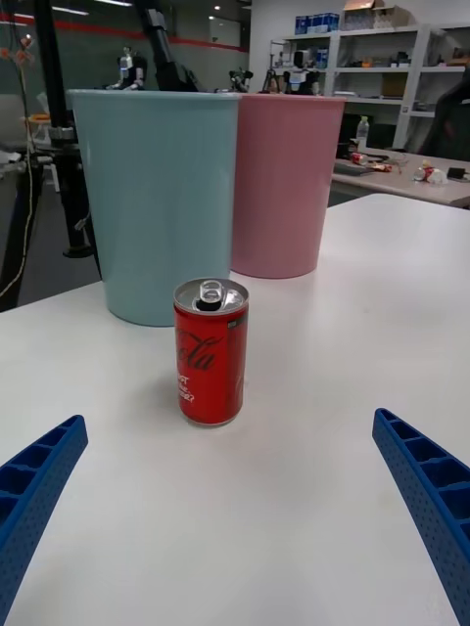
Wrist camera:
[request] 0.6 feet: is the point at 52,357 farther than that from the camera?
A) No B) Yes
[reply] B
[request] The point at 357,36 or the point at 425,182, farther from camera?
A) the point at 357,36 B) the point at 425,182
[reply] A
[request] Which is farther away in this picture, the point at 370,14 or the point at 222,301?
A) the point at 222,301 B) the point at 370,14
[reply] B
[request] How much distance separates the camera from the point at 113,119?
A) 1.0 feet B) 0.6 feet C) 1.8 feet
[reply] A
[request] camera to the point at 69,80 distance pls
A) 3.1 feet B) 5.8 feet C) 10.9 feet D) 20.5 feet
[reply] D
